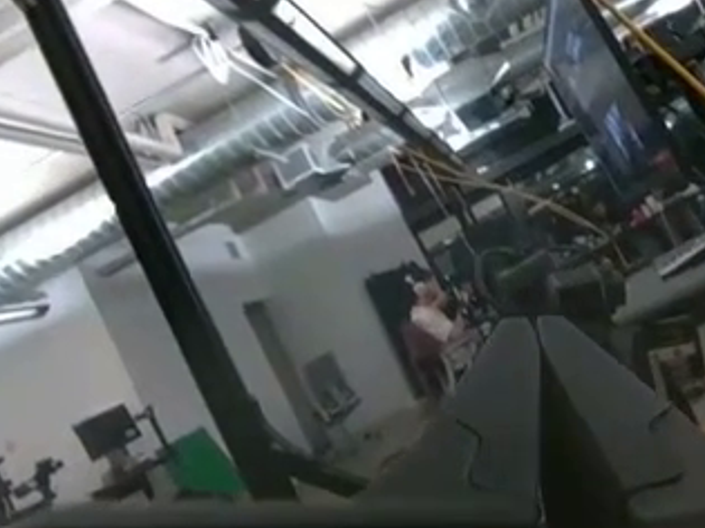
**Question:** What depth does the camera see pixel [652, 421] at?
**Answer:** I'd say 7 cm.

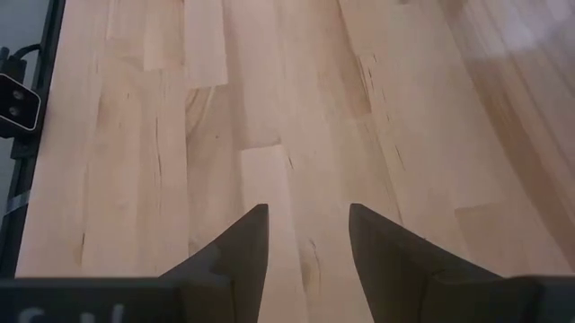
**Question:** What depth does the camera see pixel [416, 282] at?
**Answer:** I'd say 6 cm.

